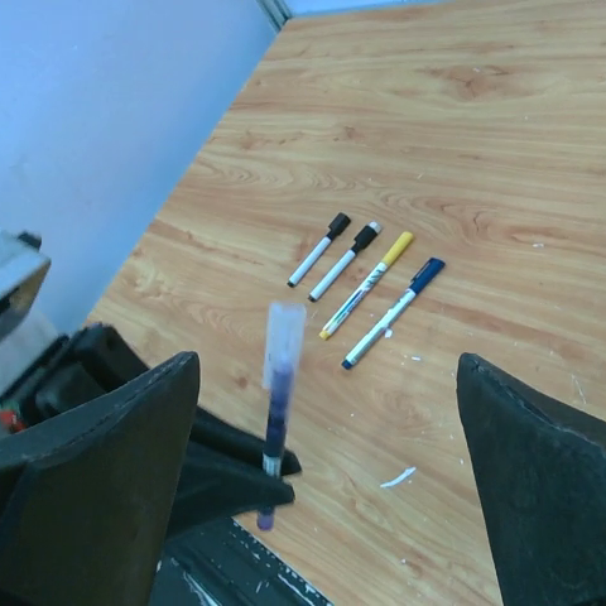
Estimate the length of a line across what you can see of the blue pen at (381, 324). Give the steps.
Real size ~ 13.9 cm
Edge pixels: (344, 367), (439, 259)
Size in the image = sqrt((439 - 344)**2 + (367 - 259)**2) = 144 px
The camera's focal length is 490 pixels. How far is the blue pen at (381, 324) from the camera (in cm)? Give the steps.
Distance = focal length * real size / size in the image = 490 * 13.9 / 144 = 47.3 cm
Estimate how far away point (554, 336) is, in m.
0.402
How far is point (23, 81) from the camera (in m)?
0.650
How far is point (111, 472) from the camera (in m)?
0.090
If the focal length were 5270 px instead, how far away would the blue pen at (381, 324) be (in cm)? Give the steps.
Distance = focal length * real size / size in the image = 5270 * 13.9 / 144 = 508.7 cm
